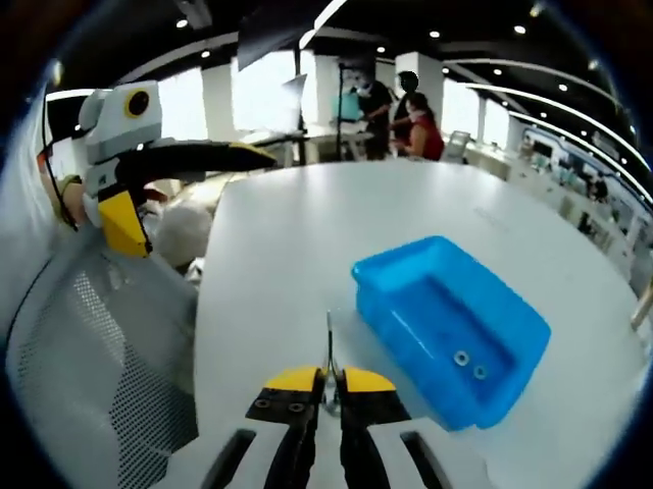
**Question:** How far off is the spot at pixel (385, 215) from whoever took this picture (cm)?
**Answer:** Roughly 37.6 centimetres from the viewpoint.

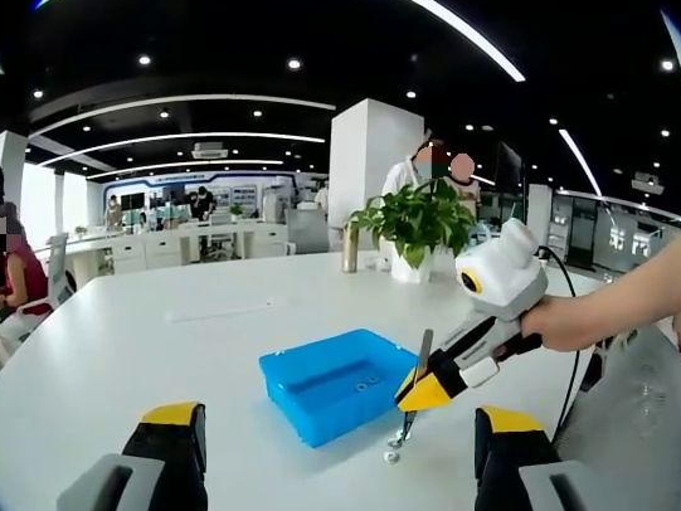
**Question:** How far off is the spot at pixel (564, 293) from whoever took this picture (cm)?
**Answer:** Roughly 74.0 centimetres from the viewpoint.

